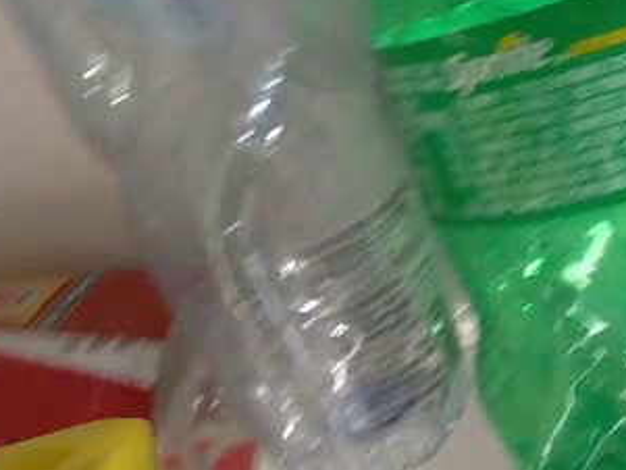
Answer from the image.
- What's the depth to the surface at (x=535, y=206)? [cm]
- Roughly 12.1 cm from the viewpoint.
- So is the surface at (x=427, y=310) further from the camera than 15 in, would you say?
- nope
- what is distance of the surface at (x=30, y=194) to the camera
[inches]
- About 8.2 in.
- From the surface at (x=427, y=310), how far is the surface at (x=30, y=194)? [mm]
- The distance is about 107 mm.
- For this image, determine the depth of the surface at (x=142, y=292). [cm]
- Roughly 18.4 cm.
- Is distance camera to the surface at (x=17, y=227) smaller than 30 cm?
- yep
